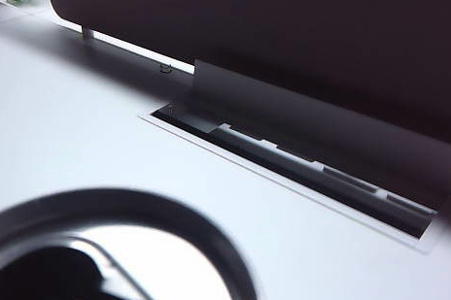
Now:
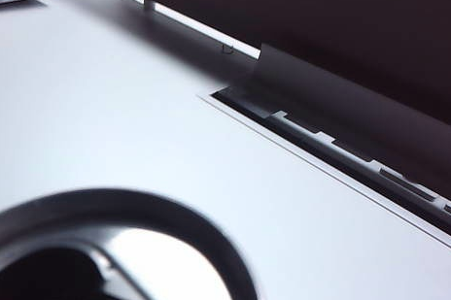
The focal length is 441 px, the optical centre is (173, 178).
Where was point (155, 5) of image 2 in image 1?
[93, 33]
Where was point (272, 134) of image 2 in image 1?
[214, 147]
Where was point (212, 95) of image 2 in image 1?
[152, 114]
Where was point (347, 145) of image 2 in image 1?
[290, 149]
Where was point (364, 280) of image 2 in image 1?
[310, 278]
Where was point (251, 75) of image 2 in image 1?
[189, 91]
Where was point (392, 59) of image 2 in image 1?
[317, 63]
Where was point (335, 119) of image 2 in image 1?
[274, 125]
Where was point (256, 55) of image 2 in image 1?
[191, 71]
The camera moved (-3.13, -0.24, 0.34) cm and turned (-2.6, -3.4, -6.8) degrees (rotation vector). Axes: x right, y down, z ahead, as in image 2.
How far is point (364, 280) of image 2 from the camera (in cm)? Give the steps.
Same point in image 1: (310, 278)
Lens distortion: small
Without the rotation = (310, 278) rotated by (2.6, 3.4, 6.8) degrees = (326, 276)
Parallax in x = 326 - 364 = -38 px
Pixels from centre = 326 - 173 = 153 px
Depth = (focal length × move right - pixels from centre × move ahead) / parallax = (441 × (-3.13) - 153 × 0.34) / (-38) = (-1380.33 - 52.02) / (-38) = -1432.35 / (-38) = 37.7 cm
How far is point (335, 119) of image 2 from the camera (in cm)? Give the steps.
Same point in image 1: (274, 125)
Lens distortion: small
Without the rotation = (274, 125) rotated by (2.6, 3.4, 6.8) degrees = (310, 118)
Parallax in x = 310 - 335 = -25 px
Pixels from centre = 310 - 173 = 137 px
Depth = (focal length × move right - pixels from centre × move ahead) / parallax = (441 × (-3.13) - 137 × 0.34) / (-25) = (-1380.33 - 46.58) / (-25) = -1426.91 / (-25) = 57.1 cm
